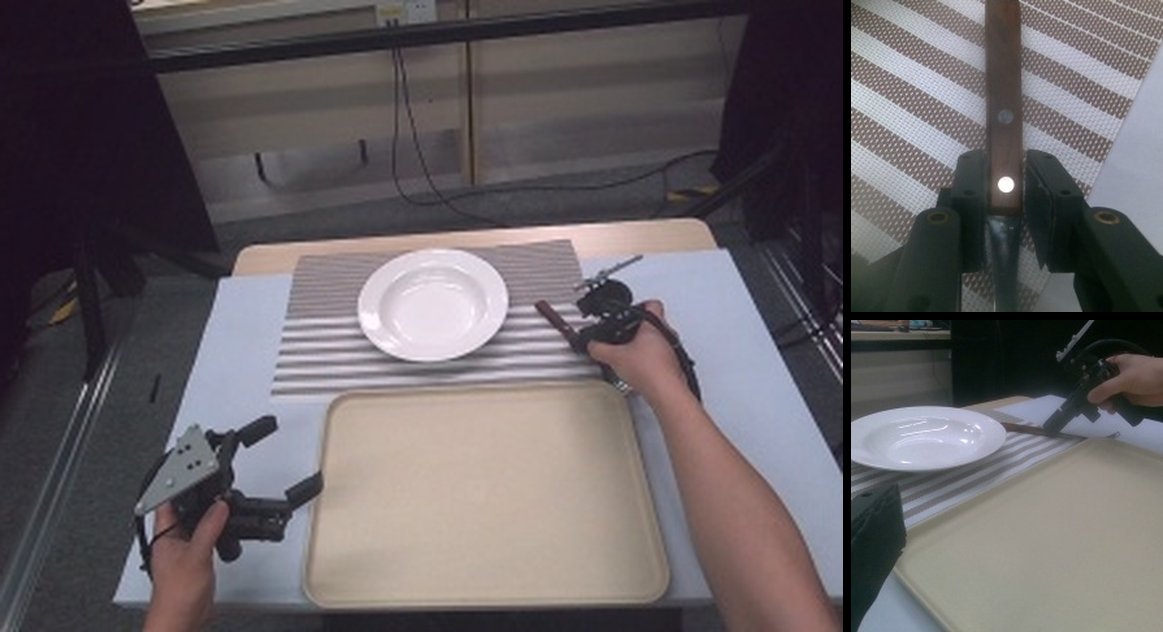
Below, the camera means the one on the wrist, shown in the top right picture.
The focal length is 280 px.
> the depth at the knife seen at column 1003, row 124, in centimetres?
9.8 cm
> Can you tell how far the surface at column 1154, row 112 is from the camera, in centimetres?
12.9 cm
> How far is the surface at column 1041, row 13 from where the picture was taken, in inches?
5.5 in
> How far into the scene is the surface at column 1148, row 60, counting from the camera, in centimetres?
13.6 cm
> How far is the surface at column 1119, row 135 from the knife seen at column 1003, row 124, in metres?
0.055 m
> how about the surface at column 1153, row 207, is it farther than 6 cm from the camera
yes
